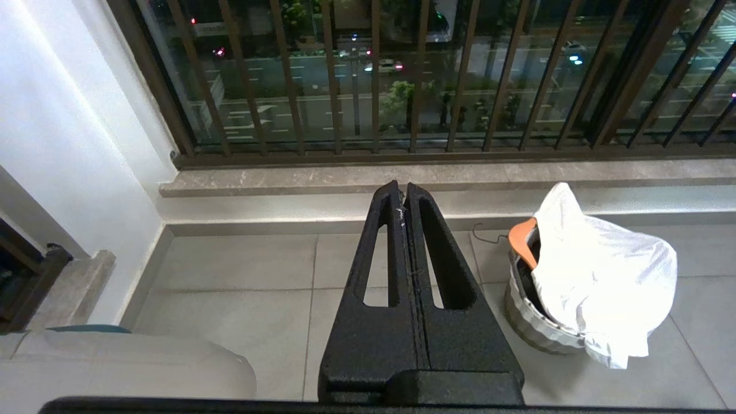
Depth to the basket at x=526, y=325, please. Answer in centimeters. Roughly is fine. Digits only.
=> 100
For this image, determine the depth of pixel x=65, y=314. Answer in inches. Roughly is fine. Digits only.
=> 37
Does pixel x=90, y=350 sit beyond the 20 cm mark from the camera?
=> Yes.
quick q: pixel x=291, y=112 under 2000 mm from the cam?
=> Yes.
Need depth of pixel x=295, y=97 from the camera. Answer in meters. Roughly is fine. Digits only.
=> 1.12
